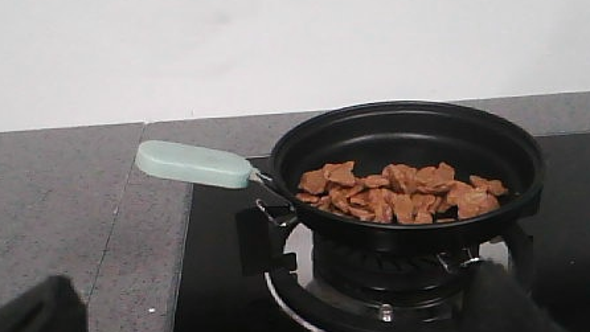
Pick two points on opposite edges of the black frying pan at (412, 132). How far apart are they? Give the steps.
Real size ≈ 20.2 cm
Opposite edges: (177, 178), (541, 178)
Size in pixels = 541 - 177 = 364 px
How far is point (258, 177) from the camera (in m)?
0.38
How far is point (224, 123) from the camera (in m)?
0.68
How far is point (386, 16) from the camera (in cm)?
64.3
